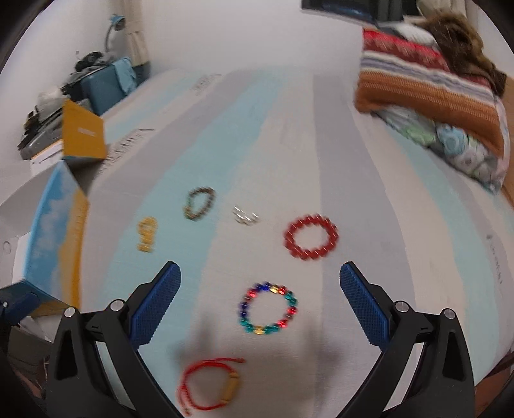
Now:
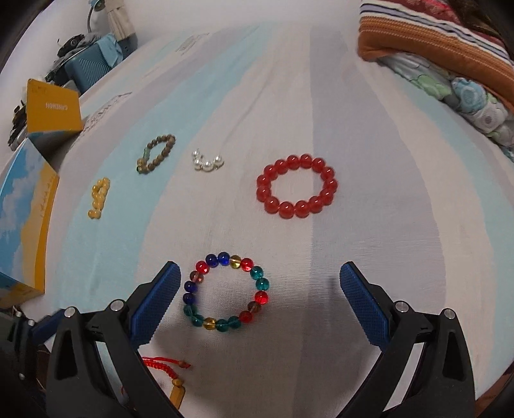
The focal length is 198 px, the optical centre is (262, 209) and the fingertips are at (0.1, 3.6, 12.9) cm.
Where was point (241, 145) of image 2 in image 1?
[269, 203]
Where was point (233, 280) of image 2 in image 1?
[274, 300]
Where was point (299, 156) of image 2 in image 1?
[312, 216]
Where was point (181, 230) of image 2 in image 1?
[232, 266]
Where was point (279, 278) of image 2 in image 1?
[303, 299]
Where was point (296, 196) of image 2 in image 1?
[311, 244]
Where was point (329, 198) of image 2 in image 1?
[333, 246]
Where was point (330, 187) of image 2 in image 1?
[333, 238]
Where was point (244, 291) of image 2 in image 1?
[282, 307]
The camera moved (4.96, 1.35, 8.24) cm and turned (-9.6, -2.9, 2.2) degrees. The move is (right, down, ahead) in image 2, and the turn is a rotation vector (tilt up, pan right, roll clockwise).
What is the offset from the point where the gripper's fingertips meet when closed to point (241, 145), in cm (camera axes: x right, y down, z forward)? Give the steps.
In image 1: (269, 203)
Lens distortion: small
With the camera's turn undone = (269, 203) rotated by (9.6, 2.9, -2.2) degrees = (278, 169)
Parallax in x = 278 - 241 = 37 px
Pixels from centre = 278 - 262 = 16 px
Depth = (focal length × move right - pixels from centre × move ahead) / parallax = (198 × 4.96 - 16 × 8.24) / 37 = (982.08 - 131.84) / 37 = 850.24 / 37 = 23.0 cm
Right of the camera ≈ -2.6 cm
Down from the camera ≈ -7.8 cm
Offset = (right, down, depth) - fingertips = (-2.6, -7.8, 23.0) - (0.1, 3.6, 12.9) = (-2.7, -11.4, 10.1) cm
Is that point where the fingertips would close? no
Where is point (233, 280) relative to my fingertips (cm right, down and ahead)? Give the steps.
In image 1: (274, 300)
Lens distortion: small
With the camera's turn undone = (274, 300) rotated by (9.6, 2.9, -2.2) degrees = (286, 262)
Parallax in x = 286 - 233 = 53 px
Pixels from centre = 286 - 262 = 24 px
Depth = (focal length × move right - pixels from centre × move ahead) / parallax = (198 × 4.96 - 24 × 8.24) / 53 = (982.08 - 197.76) / 53 = 784.32 / 53 = 14.8 cm
Right of the camera ≈ -2.3 cm
Down from the camera ≈ 5.6 cm
Offset = (right, down, depth) - fingertips = (-2.3, 5.6, 14.8) - (0.1, 3.6, 12.9) = (-2.4, 2.0, 1.9) cm
Is that point where the fingertips would close? no
